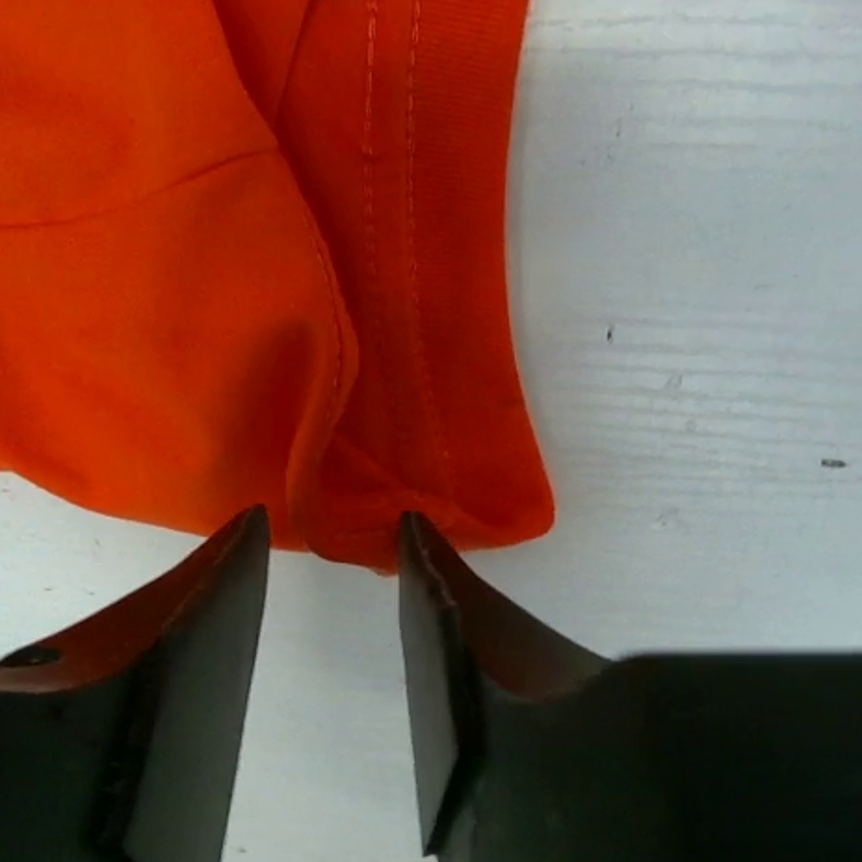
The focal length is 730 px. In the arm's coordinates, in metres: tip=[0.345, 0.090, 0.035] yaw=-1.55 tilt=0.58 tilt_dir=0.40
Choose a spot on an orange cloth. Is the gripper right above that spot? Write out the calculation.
Orange cloth: at (149, 251)
Going straight down, the gripper lands at: (344, 508)
Offset right in the image ≈ -0.040 m
Offset up in the image ≈ 0.053 m
Image right, in the arm's axes = (cos(yaw), sin(yaw)) = (cos(-1.55), sin(-1.55)) = (0.021, -1.000)
Image up, in the arm's axes = (-sin(yaw), cos(yaw)) = (1.000, 0.021)
Move = offset right × image right + offset up × image up = -0.040 × (0.021, -1.000) + 0.053 × (1.000, 0.021) = (0.052, 0.041) m
Goal = tip + move = (0.345, 0.090) + (0.052, 0.041) = (0.397, 0.131) m
Length of the move = √(0.052² + 0.041²) = 0.066 m
Lined up (within 0.02 m)? 0.066 ≥ 0.02, so no
